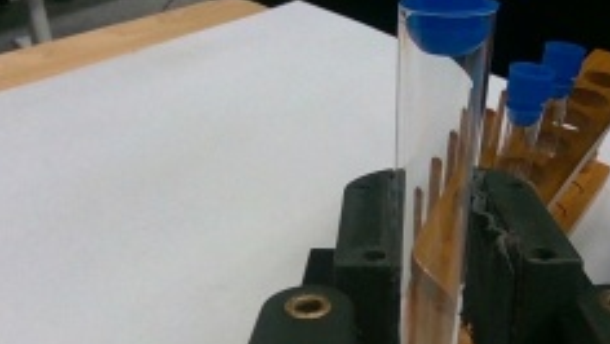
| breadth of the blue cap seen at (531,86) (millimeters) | 16 |
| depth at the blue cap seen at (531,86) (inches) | 8 |
